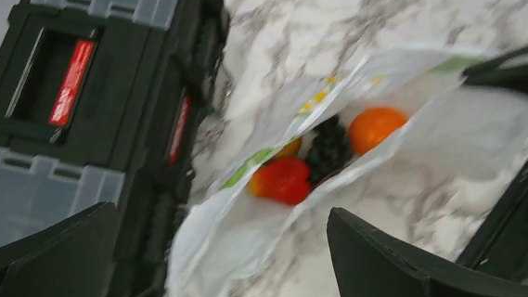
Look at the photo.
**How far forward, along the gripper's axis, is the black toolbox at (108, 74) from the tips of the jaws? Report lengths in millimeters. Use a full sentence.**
Looking down the gripper's axis, the fingertips are behind the black toolbox at (108, 74) by 208 mm.

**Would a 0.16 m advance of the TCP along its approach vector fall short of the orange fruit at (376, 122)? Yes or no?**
Yes

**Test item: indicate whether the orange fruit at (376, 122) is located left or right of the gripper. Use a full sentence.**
Measured against the claw, the orange fruit at (376, 122) lies right.

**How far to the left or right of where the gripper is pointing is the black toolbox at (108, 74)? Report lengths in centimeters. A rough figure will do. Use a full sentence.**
The left/right gap between the gripper fingers and the black toolbox at (108, 74) measures 11 cm to the left.

